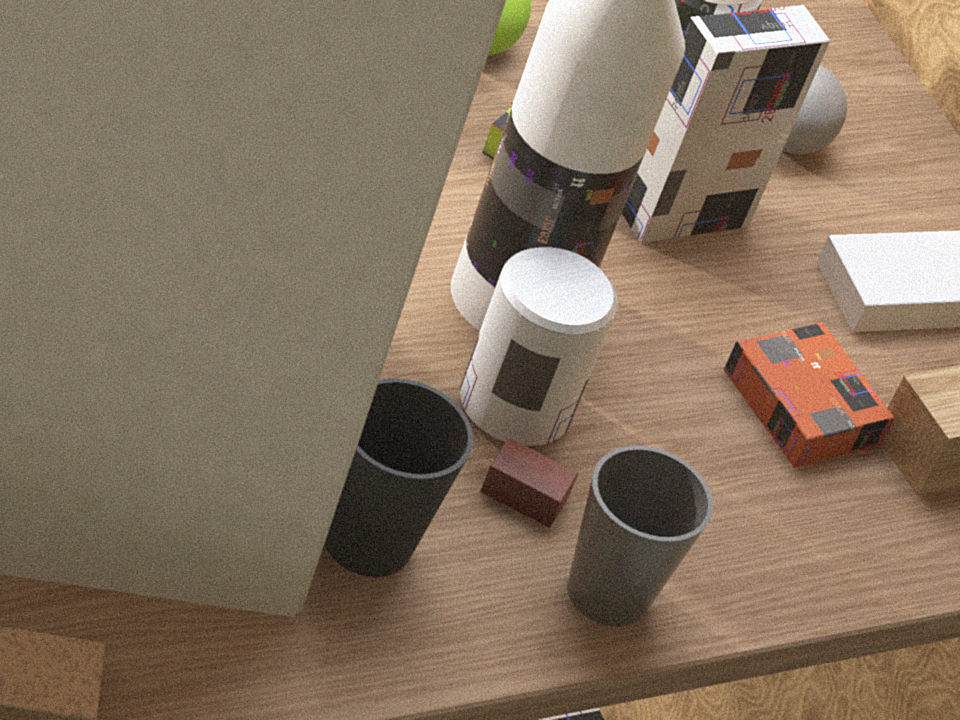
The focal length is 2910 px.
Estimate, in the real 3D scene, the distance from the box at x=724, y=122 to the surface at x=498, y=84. 0.21m
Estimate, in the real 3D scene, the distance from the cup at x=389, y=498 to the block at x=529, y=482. 0.14m
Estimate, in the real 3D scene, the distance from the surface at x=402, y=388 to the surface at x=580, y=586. 0.16m
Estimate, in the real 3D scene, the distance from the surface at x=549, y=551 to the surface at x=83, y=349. 0.37m
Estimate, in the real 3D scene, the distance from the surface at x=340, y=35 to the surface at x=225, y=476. 0.32m
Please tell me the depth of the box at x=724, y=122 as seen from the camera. 1.93m
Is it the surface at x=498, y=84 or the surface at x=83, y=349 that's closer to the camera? the surface at x=83, y=349
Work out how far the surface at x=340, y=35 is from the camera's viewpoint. 1.38m
